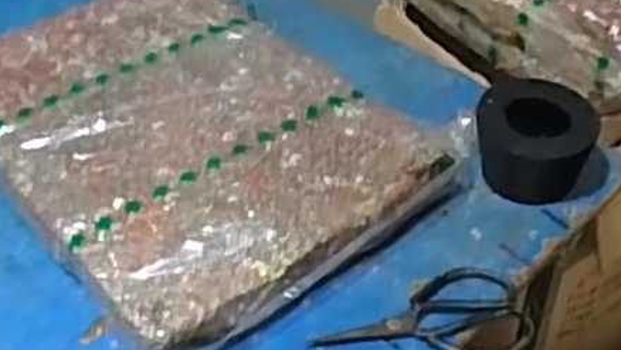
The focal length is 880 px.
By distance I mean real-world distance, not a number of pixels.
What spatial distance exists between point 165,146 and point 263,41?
8.25 inches

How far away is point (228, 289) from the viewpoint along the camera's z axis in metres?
0.742

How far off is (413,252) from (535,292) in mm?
281

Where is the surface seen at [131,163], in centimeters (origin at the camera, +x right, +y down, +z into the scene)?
(-17.7, -1.1, 87.4)

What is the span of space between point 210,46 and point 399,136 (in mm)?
272

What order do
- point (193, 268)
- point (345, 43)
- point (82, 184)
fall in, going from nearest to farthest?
1. point (193, 268)
2. point (82, 184)
3. point (345, 43)

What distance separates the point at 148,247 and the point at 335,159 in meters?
0.201

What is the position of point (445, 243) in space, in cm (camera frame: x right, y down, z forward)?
(13.0, 6.5, 84.0)

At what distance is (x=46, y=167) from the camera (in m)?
0.874

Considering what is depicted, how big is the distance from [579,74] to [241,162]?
0.425 metres

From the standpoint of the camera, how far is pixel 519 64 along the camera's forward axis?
1096mm

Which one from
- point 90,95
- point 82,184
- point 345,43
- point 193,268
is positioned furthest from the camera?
point 345,43

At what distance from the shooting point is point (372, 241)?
32.84 inches

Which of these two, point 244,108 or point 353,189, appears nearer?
point 353,189

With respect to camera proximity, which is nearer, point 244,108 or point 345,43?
point 244,108

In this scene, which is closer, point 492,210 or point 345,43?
point 492,210

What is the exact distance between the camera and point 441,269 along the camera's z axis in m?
0.813

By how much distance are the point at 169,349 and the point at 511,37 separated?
24.16 inches

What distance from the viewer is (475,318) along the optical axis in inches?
30.10

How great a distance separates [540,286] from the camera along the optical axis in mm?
1048

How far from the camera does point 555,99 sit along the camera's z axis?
88.3 cm

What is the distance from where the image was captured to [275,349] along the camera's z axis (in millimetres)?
764

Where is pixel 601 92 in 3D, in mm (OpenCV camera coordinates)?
(335, -94, 1004)
